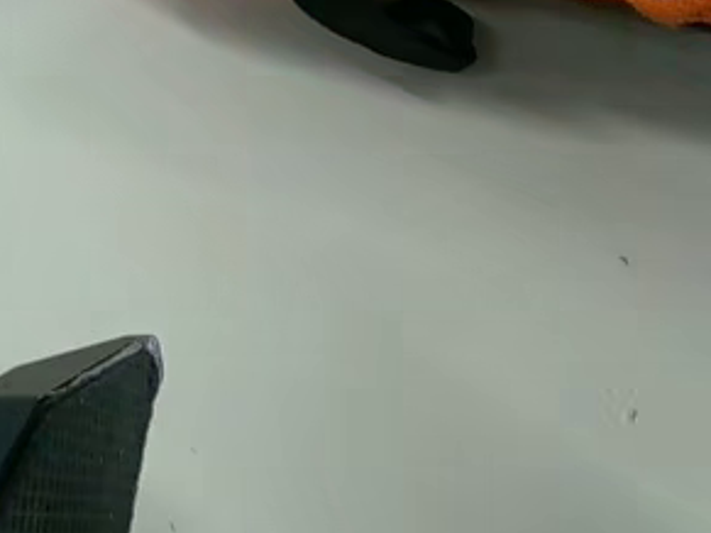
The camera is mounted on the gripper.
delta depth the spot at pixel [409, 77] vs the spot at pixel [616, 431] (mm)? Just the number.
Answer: 52
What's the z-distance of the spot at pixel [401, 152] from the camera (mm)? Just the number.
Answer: 200
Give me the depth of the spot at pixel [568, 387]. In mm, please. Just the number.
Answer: 165
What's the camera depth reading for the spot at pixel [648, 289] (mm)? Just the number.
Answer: 178
